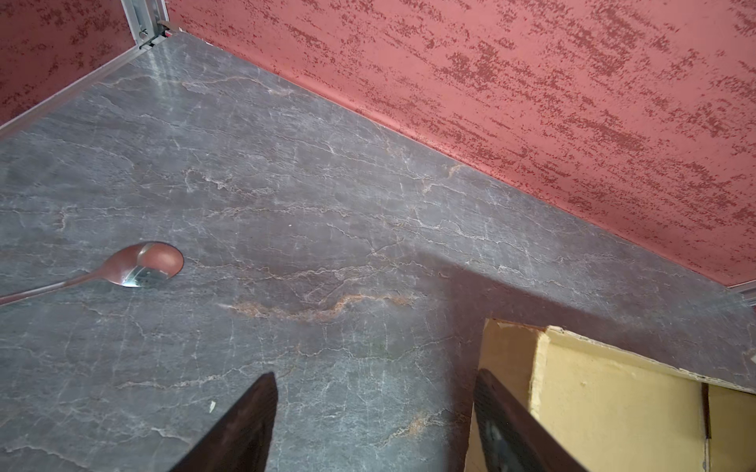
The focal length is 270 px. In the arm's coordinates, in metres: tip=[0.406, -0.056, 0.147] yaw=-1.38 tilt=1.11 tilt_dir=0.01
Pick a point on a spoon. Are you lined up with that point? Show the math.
Spoon: at (145, 262)
Going straight down, the gripper lands at: (310, 412)
Gap right in the picture ≈ -0.140 m
Gap up in the picture ≈ 0.089 m
Picture right, in the arm's axes = (cos(yaw), sin(yaw)) = (cos(-1.38), sin(-1.38)) = (0.190, -0.982)
Picture up, in the arm's axes = (-sin(yaw), cos(yaw)) = (0.982, 0.190)
Move = gap right × picture right + gap up × picture up = -0.140 × (0.190, -0.982) + 0.089 × (0.982, 0.190) = (0.061, 0.154) m
Goal = tip + move = (0.406, -0.056) + (0.061, 0.154) = (0.467, 0.098) m
Length of the move = √(0.061² + 0.154²) = 0.166 m
Lined up (within 0.02 m)? 0.166 ≥ 0.02, so no
